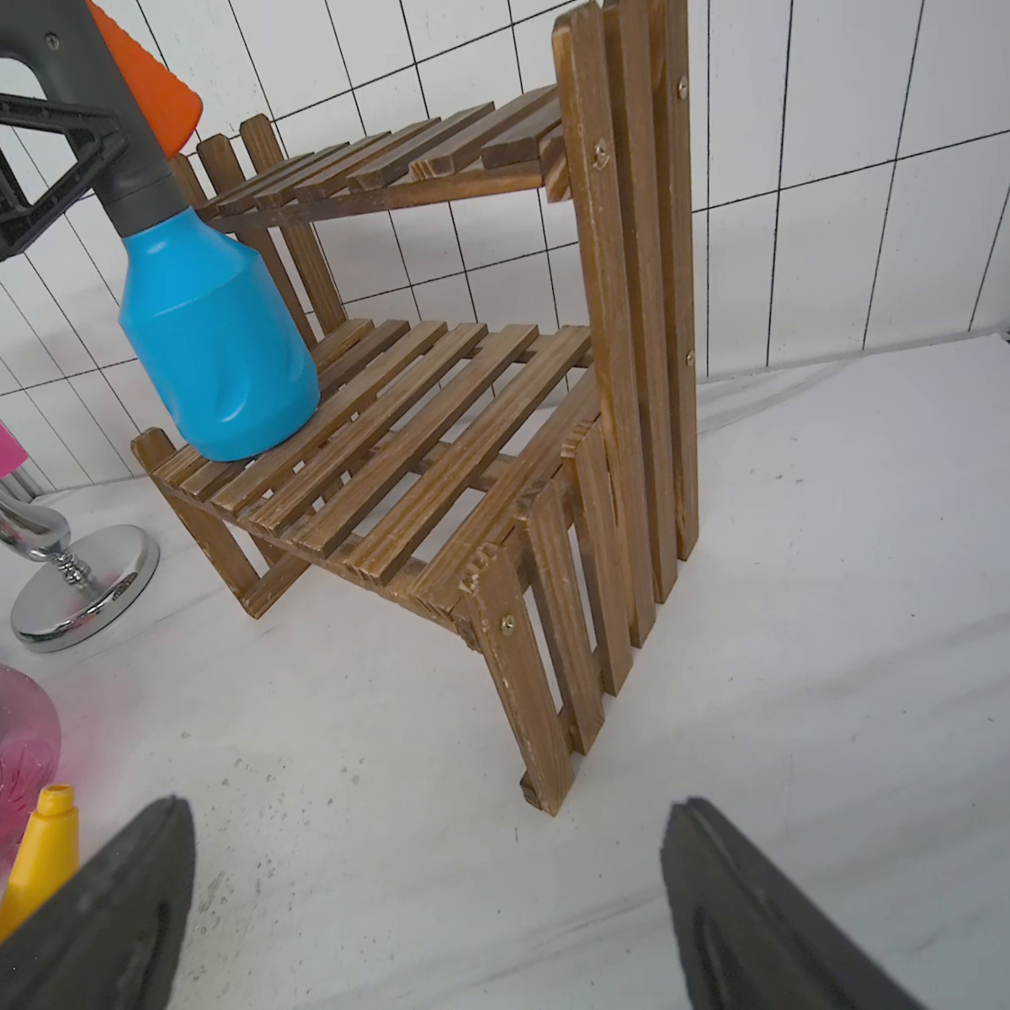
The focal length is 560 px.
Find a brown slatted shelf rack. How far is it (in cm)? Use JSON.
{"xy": [433, 422], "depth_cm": 32.9}
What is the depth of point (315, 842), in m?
0.33
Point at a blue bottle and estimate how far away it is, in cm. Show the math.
Pixel: (209, 324)
Endpoints: (146, 368), (282, 301)
Apparent size = sqrt((282 - 146)**2 + (368 - 301)**2) = 152 px
Actual size ~ 8.5 cm
Distance from the camera = focal length * actual size / apparent size = 560 * 8.5 / 152 = 31.3 cm
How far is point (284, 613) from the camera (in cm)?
47.9
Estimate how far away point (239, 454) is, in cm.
35.5
